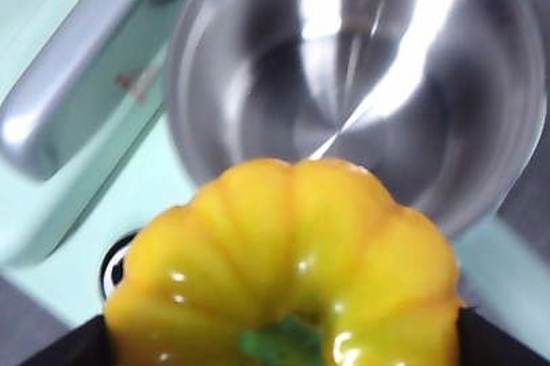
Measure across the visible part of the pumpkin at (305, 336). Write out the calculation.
Actual span ≈ 6.2 cm
Opposite edges: (111, 336), (456, 336)
Span in the image = 456 − 111 = 345 px
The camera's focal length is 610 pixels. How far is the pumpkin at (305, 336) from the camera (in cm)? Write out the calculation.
Distance from the camera = focal length × actual span ÷ span in the image = 610 × 6.2 ÷ 345 = 11.0 cm
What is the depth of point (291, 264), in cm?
11.1
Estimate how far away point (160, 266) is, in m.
0.110
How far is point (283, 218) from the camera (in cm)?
11.3
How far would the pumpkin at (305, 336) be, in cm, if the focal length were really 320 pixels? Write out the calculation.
Distance from the camera = focal length × actual span ÷ span in the image = 320 × 6.2 ÷ 345 = 5.8 cm
